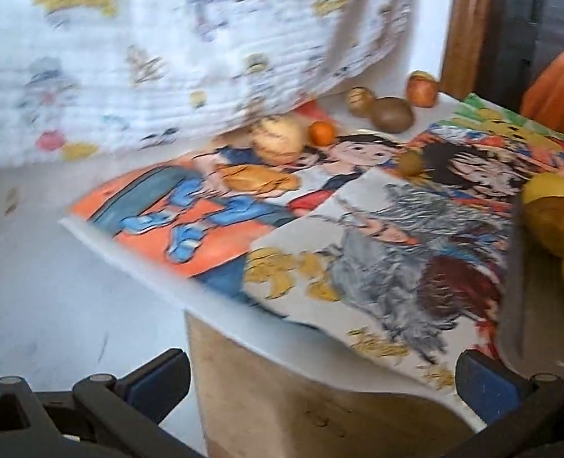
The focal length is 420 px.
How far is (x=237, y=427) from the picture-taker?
537 mm

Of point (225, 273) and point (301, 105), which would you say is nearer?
point (225, 273)

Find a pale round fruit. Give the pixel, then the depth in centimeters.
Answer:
(277, 135), 39.2 centimeters

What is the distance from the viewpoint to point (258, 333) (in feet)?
0.70

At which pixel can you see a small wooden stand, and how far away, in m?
[308, 407], 0.420 m

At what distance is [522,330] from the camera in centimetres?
21.8

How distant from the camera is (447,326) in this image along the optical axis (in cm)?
20.7

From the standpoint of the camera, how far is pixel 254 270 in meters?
0.24

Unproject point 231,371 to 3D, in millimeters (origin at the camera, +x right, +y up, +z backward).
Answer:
(-63, -170, -481)

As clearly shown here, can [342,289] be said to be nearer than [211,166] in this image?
Yes

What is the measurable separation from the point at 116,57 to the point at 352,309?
23.7cm

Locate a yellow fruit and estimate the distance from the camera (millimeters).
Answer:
(547, 188), 329 millimeters

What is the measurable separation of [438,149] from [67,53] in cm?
43.3

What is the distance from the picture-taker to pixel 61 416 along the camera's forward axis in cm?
8.4

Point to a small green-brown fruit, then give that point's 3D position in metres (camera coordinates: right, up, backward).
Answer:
(411,163), at (0.130, 0.068, -0.407)

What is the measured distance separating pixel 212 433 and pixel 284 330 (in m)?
0.48

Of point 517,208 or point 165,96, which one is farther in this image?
point 517,208

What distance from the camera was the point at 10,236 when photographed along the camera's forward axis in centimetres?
27.0

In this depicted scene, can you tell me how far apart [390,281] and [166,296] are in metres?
0.14

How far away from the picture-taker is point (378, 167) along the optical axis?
0.42 metres

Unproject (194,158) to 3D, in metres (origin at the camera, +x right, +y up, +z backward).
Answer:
(-0.086, 0.069, -0.402)

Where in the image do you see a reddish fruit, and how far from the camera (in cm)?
(422, 88), 68.8 cm

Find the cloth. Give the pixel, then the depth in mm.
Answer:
(297, 222), 313 mm
